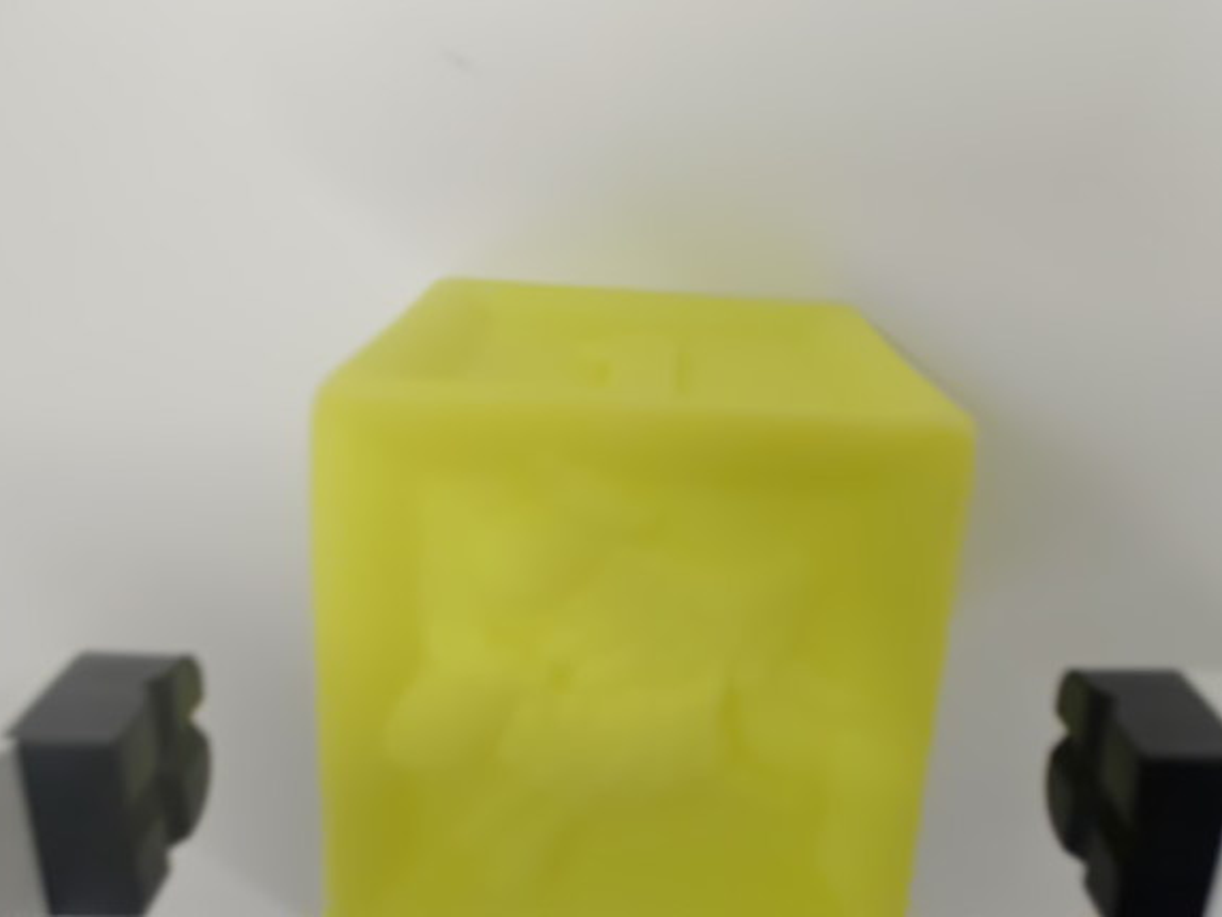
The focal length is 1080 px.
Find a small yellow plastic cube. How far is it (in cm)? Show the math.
Location: (637, 533)
Endpoints: (317, 599), (949, 599)
Apparent span = 949 − 317 = 632 px
Physical span ≈ 5.6 cm
Distance = focal length × physical span / apparent span = 1080 × 5.6 / 632 = 9.6 cm
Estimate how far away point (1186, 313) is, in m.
0.141
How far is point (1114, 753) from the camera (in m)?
0.096
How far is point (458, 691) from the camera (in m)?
0.097
